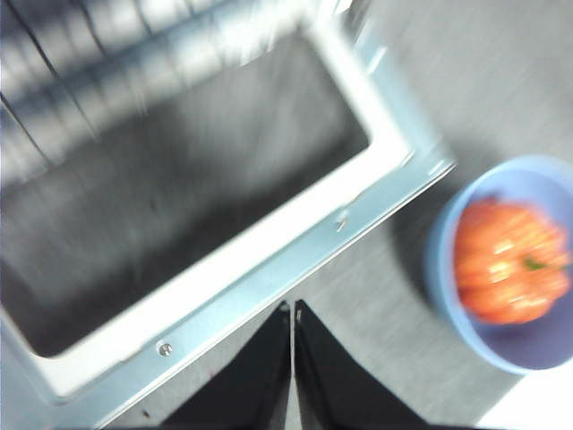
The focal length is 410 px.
Compared with the jaws, the pumpkin is off to the right.
The bowl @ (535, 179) is positioned to the gripper's right.
The bowl has a depth from the camera of 28.7 centimeters.
The approach-axis offset between the TCP and the pumpkin is 11.7 centimeters.
